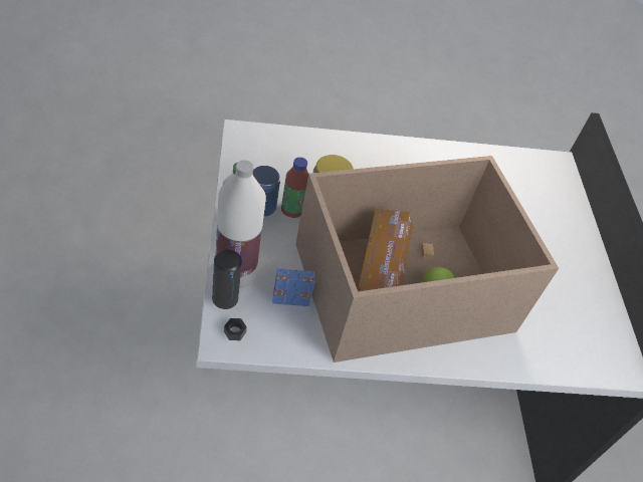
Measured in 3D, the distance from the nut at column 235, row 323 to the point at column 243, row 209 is 0.25 m.
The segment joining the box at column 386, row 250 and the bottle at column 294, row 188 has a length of 0.26 m.
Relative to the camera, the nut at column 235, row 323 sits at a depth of 1.39 m.
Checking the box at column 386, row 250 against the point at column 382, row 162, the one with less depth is the box at column 386, row 250.
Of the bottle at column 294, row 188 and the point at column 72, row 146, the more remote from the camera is the point at column 72, row 146.
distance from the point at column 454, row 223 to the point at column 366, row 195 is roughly 0.28 m
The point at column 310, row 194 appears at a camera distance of 1.39 m.
